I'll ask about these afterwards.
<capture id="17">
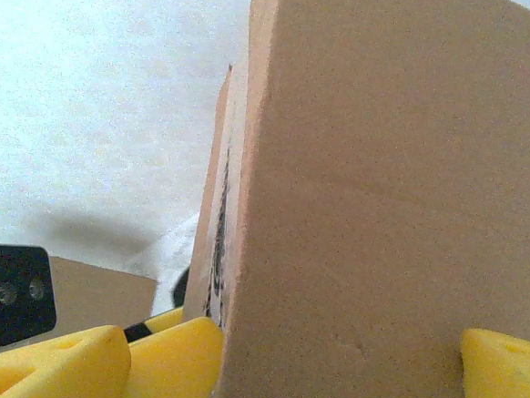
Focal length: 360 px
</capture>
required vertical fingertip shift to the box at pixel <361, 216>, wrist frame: up: 3.1 centimeters
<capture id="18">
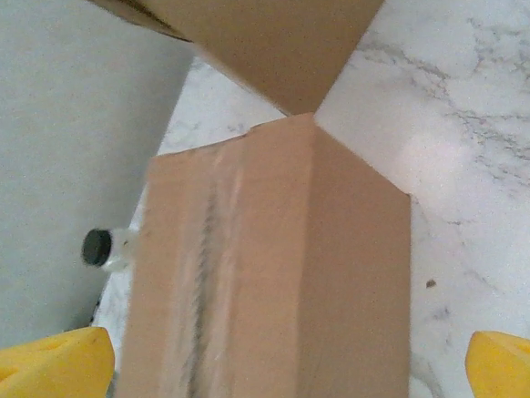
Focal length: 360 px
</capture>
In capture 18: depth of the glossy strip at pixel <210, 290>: 19.2 centimeters
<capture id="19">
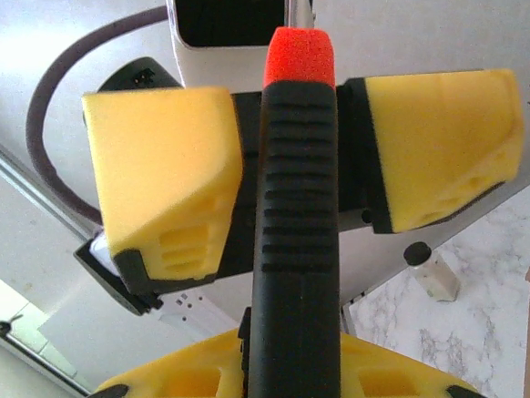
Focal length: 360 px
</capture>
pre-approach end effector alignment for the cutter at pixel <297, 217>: right: 0.1 centimeters, then up: 4.4 centimeters
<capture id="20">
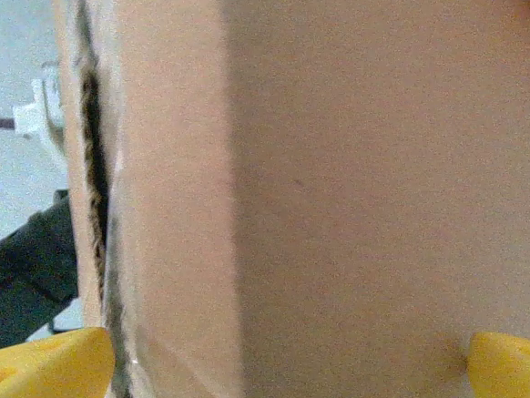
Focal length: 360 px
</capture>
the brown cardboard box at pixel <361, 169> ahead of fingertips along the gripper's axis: 2.0 centimeters
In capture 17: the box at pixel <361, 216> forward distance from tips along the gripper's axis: 1.4 centimeters
